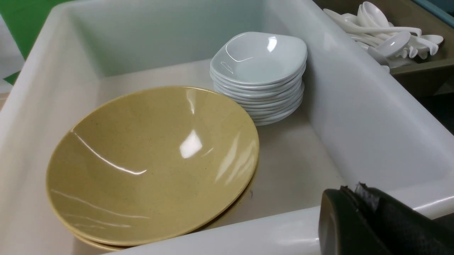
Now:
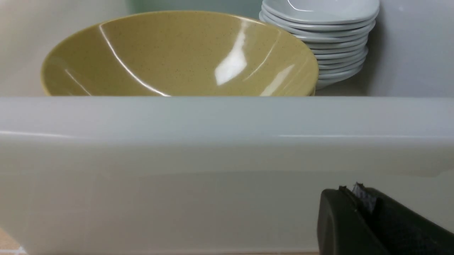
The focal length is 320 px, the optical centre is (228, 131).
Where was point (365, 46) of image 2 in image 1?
[301, 86]
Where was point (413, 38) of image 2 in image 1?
[334, 84]
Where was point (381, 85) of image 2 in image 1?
[318, 113]
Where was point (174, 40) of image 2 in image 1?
[141, 118]
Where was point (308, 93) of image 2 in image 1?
[254, 170]
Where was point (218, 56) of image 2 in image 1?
[181, 123]
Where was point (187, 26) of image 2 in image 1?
[150, 103]
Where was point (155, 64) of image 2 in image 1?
[130, 142]
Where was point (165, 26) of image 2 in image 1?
[131, 108]
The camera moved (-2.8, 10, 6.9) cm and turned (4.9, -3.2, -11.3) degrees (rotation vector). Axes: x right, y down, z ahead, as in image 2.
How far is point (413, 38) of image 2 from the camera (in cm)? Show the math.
Same point in image 1: (334, 84)
Lens distortion: small
Corrected for the turn = (334, 84) rotated by (-4.9, 3.2, 11.3) degrees = (358, 135)
Disparity in y = 135 - 38 = 97 px
Pixels from centre = 135 - 131 = 4 px
Depth = (focal length * move down - pixels from centre * move ahead) / disparity = (320 * 10 - 4 * 6.9) / 97 = (3200 - 27.6) / 97 = 3172.4 / 97 = 32.7 cm
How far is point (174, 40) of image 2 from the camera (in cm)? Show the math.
Same point in image 1: (141, 118)
Lens distortion: small
Corrected for the turn = (141, 118) rotated by (-4.9, 3.2, 11.3) degrees = (161, 130)
Disparity in y = 130 - 40 = 90 px
Pixels from centre = 130 - 131 = -1 px
Depth = (focal length * move down - pixels from centre * move ahead) / disparity = (320 * 10 - (-1) * 6.9) / 90 = (3200 - (-6.9)) / 90 = 3206.9 / 90 = 35.6 cm
